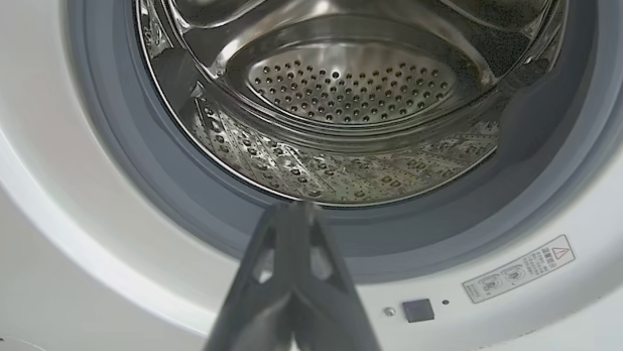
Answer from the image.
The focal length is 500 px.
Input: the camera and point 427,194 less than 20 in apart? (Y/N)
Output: Y
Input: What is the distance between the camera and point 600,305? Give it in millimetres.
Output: 354 mm
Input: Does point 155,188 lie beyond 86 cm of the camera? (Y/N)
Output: N
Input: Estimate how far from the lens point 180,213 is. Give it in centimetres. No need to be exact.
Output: 37 cm
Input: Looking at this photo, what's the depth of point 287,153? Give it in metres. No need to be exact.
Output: 0.71 m
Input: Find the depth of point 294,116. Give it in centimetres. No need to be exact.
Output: 75 cm
